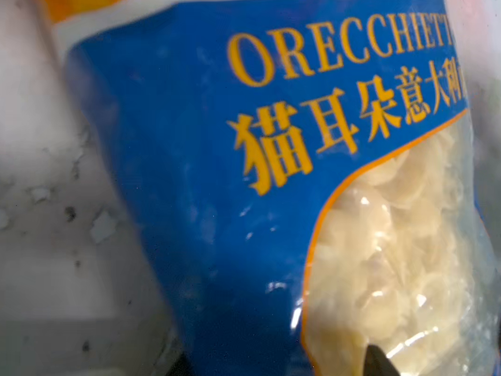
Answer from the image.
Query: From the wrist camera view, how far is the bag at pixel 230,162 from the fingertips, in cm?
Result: 5.9
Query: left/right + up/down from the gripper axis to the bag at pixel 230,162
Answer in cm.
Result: left: 1.1; up: 5.7
